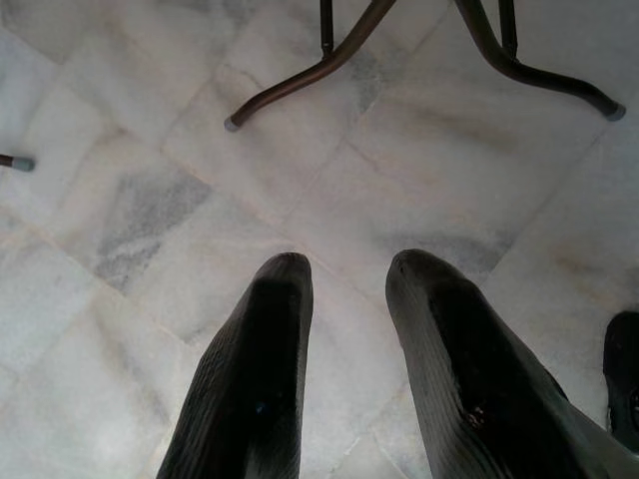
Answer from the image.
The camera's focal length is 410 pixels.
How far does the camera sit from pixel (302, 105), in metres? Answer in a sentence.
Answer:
Relative to the camera, pixel (302, 105) sits at a depth of 0.732 metres.
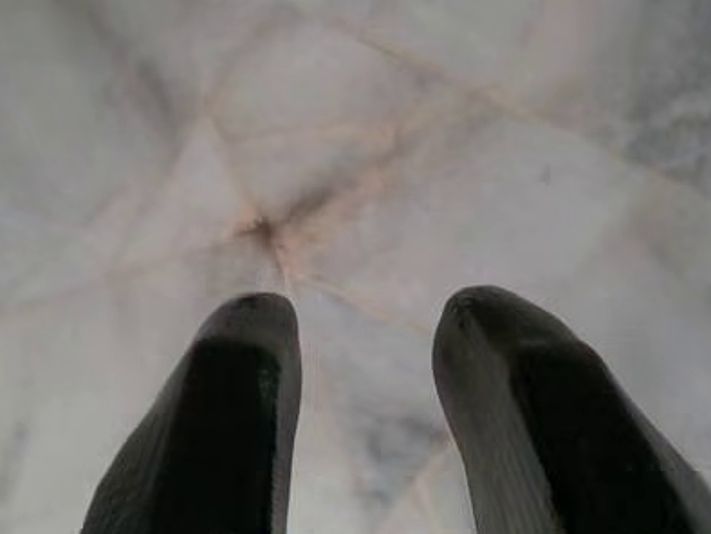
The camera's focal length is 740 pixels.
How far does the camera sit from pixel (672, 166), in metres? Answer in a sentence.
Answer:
Relative to the camera, pixel (672, 166) sits at a depth of 0.706 metres.
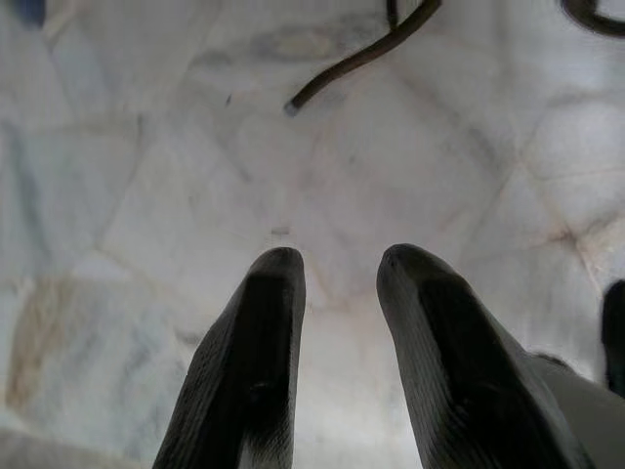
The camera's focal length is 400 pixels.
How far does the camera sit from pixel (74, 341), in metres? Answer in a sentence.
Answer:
Relative to the camera, pixel (74, 341) sits at a depth of 0.821 metres.
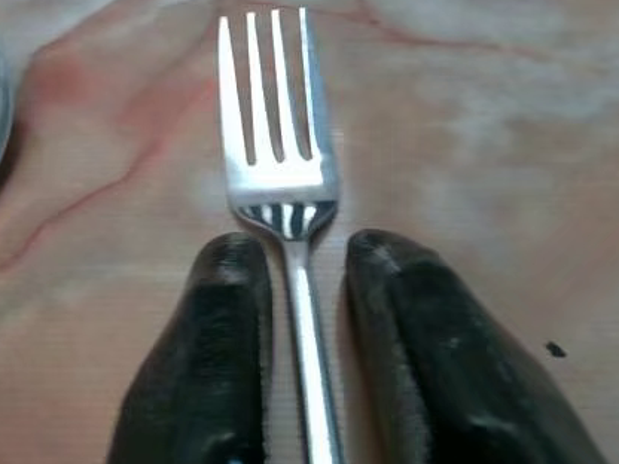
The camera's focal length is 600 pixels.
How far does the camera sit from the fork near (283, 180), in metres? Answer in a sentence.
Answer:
Relative to the camera, the fork near (283, 180) sits at a depth of 0.126 metres.
